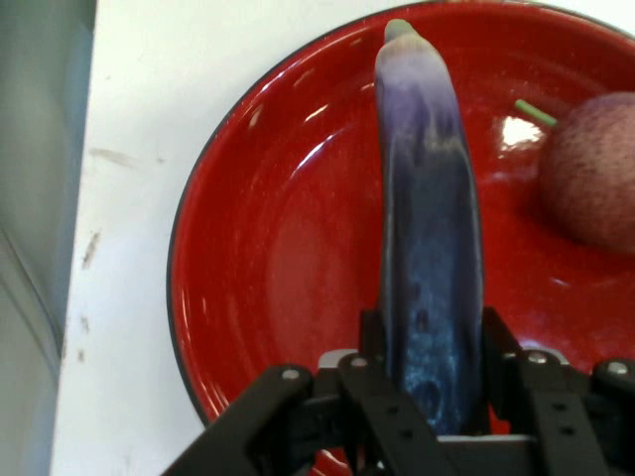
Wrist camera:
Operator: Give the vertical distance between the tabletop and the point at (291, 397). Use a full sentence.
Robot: Relative to the tabletop, the height of the point at (291, 397) is 14.1 centimeters.
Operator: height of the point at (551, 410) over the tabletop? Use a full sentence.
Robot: The point at (551, 410) is 14.8 centimeters above the tabletop.
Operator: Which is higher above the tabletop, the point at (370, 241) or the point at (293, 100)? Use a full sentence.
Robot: The one that's higher is the point at (293, 100).
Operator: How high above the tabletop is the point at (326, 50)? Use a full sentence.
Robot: Relative to the tabletop, the height of the point at (326, 50) is 3.7 centimeters.
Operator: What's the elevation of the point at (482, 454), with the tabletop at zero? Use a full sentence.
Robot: The point at (482, 454) is 15.3 centimeters above the tabletop.
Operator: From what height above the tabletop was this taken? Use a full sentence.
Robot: The lens's height over the tabletop is 26.9 centimeters.
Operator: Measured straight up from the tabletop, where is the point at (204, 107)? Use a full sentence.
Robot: Relative to the tabletop, the height of the point at (204, 107) is 0.0 centimeters.
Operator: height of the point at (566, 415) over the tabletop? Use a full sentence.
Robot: Relative to the tabletop, the height of the point at (566, 415) is 15.0 centimeters.
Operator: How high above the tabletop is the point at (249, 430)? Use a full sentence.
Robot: Relative to the tabletop, the height of the point at (249, 430) is 15.4 centimeters.
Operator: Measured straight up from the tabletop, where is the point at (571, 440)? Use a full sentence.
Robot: Relative to the tabletop, the height of the point at (571, 440) is 15.7 centimeters.
